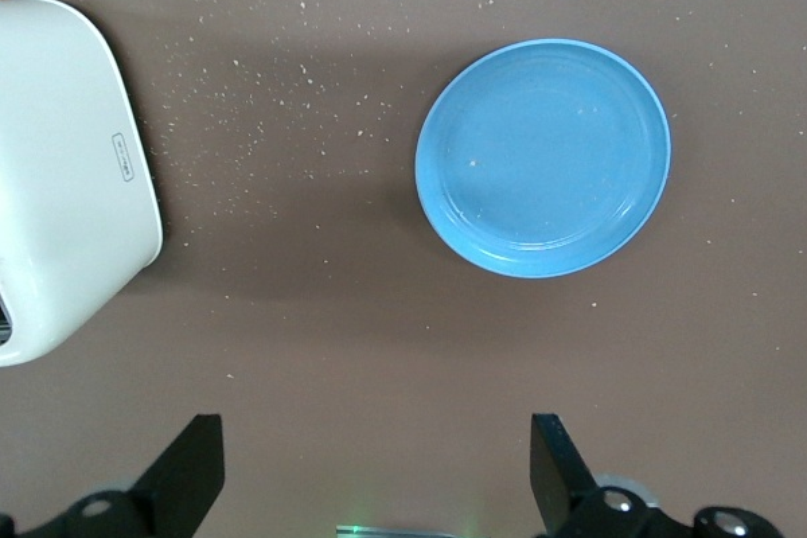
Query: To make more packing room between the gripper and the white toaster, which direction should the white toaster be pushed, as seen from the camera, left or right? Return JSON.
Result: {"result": "left"}
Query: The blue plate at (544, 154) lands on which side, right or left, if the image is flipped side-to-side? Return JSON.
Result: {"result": "left"}
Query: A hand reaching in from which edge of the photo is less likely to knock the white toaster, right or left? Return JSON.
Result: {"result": "right"}
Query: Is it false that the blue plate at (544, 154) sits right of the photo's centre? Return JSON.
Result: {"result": "no"}
